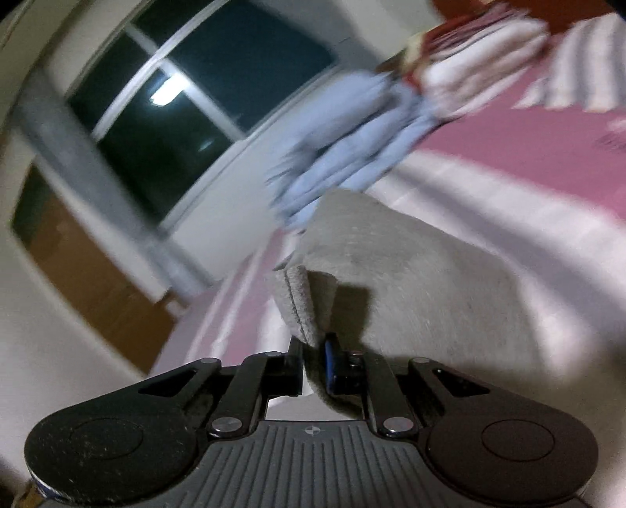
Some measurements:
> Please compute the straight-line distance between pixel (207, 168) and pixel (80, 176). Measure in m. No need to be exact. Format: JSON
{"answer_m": 0.90}
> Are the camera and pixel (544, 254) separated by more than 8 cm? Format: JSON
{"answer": true}
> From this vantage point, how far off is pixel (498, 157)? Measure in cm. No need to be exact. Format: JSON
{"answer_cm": 35}
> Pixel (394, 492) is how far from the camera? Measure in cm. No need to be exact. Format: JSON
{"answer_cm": 4}
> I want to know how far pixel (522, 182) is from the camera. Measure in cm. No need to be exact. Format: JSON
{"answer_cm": 27}
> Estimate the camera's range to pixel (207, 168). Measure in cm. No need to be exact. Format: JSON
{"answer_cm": 163}
